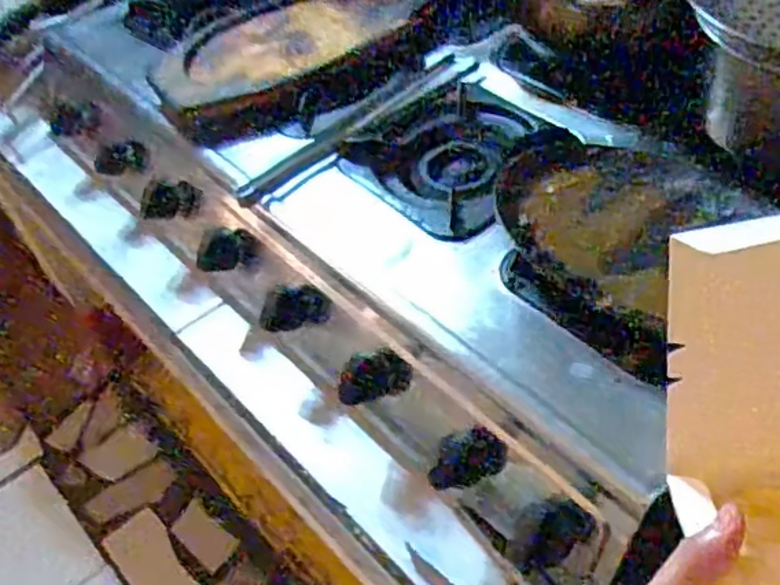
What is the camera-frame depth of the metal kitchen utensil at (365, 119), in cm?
80.5
